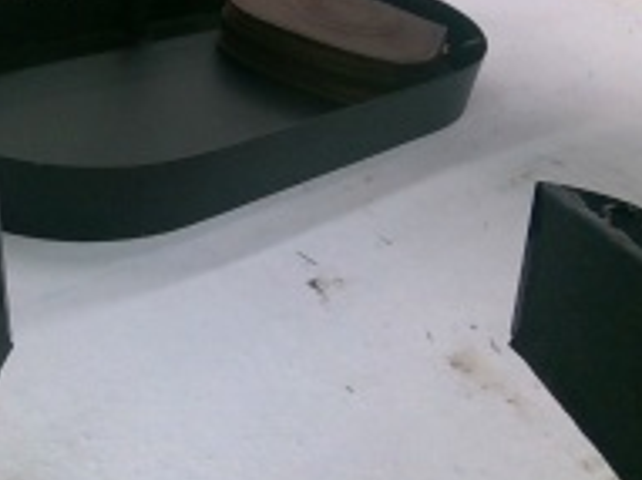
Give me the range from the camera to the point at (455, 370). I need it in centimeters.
The point at (455, 370) sits about 23.1 cm away.
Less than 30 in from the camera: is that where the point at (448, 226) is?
yes
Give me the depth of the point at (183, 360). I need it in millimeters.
208 mm.
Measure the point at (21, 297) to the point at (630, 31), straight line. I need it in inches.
18.8 in or so.
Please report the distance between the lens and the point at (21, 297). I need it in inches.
Its depth is about 8.4 in.
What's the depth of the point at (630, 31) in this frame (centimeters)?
About 54.3 cm from the camera.
